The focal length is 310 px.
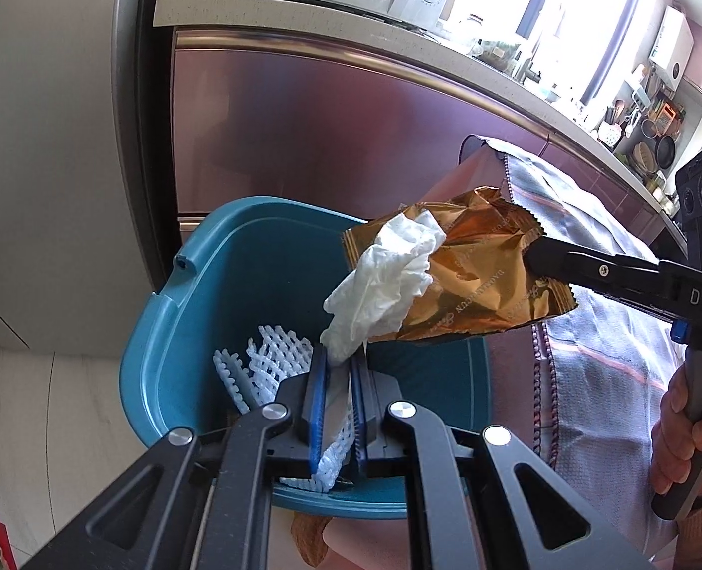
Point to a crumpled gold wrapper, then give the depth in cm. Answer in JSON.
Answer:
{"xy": [475, 279], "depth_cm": 13.3}

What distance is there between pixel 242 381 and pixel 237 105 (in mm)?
358

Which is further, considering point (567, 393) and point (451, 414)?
point (451, 414)

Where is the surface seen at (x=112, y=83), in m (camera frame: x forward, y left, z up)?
(0.197, 0.253, 0.213)

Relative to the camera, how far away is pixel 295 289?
25.3 cm

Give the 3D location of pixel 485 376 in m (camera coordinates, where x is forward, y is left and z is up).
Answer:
(0.168, -0.082, -0.056)

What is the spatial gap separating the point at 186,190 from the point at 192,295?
373 mm

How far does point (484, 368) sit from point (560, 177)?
283 millimetres

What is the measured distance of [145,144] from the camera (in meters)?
0.34

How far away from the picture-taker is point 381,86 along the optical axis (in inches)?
14.83

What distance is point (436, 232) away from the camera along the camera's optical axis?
123mm

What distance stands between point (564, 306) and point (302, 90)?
402 mm

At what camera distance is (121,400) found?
0.10 metres

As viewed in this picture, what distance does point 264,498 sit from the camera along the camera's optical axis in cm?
5.3

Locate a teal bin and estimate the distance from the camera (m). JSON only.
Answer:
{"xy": [176, 349], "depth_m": 0.147}

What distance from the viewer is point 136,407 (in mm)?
102

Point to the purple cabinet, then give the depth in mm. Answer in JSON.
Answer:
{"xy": [335, 125], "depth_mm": 418}

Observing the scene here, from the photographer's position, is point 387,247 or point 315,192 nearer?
point 387,247

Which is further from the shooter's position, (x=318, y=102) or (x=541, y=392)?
(x=318, y=102)

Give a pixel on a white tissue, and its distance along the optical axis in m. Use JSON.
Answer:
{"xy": [385, 275], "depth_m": 0.109}

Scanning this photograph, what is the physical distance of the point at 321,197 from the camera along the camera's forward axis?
533mm
